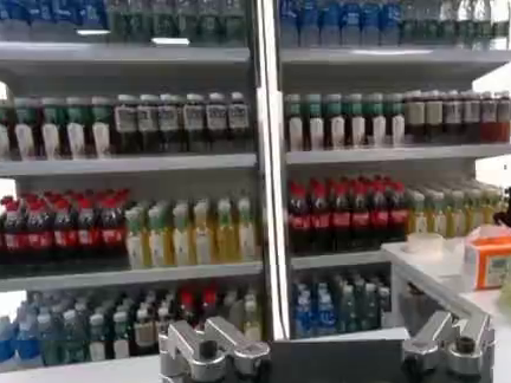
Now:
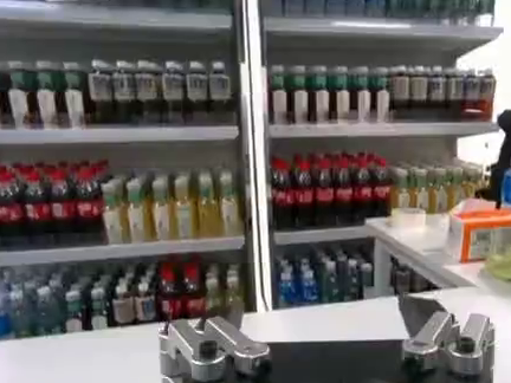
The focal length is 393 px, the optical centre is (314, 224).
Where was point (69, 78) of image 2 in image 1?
[96, 112]
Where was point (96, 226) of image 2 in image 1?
[119, 252]
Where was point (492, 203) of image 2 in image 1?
[509, 229]
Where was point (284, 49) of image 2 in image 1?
[302, 78]
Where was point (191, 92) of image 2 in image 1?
[210, 122]
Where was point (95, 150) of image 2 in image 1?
[120, 179]
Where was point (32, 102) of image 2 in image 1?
[63, 135]
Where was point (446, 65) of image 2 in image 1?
[462, 89]
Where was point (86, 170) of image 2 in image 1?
[111, 198]
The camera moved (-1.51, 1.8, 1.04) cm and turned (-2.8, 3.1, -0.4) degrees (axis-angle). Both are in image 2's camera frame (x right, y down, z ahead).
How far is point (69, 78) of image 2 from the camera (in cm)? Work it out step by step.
Same point in image 1: (96, 112)
Lens distortion: small
With the camera's turn undone = (96, 112) rotated by (2.8, -3.1, 0.4) degrees = (64, 85)
Parallax in y = 85 - 78 = 7 px, too small to triangulate
Depth ≈ 116.3 cm
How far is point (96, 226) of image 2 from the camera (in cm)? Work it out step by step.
Same point in image 1: (119, 252)
Lens distortion: small
With the camera's turn undone = (119, 252) rotated by (2.8, -3.1, 0.4) degrees = (92, 232)
Parallax in y = 232 - 226 = 6 px, too small to triangulate
Depth ≈ 123.8 cm
